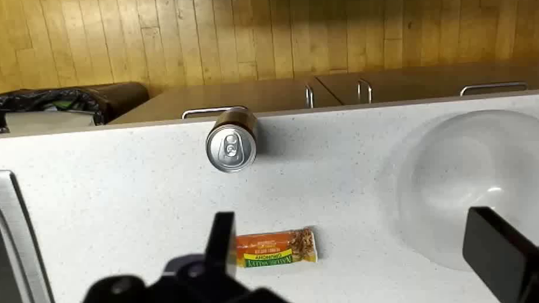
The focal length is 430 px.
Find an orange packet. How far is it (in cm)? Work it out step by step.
Position in the image: (283, 247)
Opposite edges: (274, 232), (277, 264)
Size in pixels = √((277 - 274)² + (264 - 232)²) = 32 px
Real size ≈ 4.4 cm
Distance = focal length · real size / size in pixels = 430 · 4.4 / 32 = 59.1 cm
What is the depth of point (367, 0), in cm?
132.0
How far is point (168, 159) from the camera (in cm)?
56.7
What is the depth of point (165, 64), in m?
1.390
